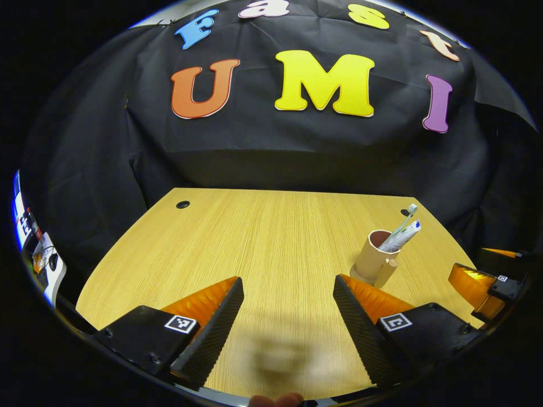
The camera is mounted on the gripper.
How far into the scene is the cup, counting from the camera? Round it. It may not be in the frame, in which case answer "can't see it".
About 29 cm.
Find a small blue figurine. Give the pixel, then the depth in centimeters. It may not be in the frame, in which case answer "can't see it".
can't see it
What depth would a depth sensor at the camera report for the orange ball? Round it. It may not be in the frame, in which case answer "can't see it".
can't see it
